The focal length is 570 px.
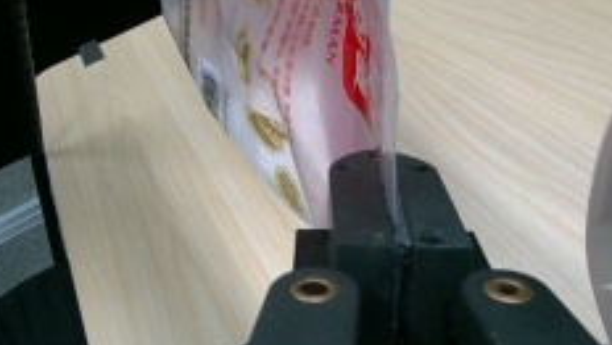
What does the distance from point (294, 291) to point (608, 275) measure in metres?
0.115

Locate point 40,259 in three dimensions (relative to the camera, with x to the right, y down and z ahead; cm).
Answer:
(-58.6, 19.3, 129.0)

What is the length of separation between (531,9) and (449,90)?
0.370 ft

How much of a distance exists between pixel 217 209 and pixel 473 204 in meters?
0.163

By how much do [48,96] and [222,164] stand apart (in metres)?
0.238

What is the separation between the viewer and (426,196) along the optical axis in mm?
96

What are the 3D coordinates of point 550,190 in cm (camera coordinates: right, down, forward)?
(13.8, 1.0, 31.9)

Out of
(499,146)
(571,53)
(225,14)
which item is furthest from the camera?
(571,53)

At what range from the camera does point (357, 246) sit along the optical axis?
0.266 ft

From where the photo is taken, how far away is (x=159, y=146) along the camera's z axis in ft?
1.457

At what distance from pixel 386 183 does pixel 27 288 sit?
1.584 ft

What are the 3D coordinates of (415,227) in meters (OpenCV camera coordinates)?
(0.016, 0.008, 0.085)

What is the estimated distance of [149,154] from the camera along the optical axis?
0.440 m

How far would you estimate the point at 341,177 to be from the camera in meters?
0.105

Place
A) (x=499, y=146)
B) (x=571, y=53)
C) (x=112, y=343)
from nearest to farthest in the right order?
(x=112, y=343) < (x=499, y=146) < (x=571, y=53)

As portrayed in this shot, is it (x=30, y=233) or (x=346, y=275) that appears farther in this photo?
(x=30, y=233)

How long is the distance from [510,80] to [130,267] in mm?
282

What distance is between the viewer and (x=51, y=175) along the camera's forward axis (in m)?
0.455

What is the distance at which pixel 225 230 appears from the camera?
36.4 centimetres

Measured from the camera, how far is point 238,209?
37.4cm

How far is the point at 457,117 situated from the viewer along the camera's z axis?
1.242 ft

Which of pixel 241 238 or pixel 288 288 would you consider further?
pixel 241 238

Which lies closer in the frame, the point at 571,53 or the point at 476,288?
the point at 476,288
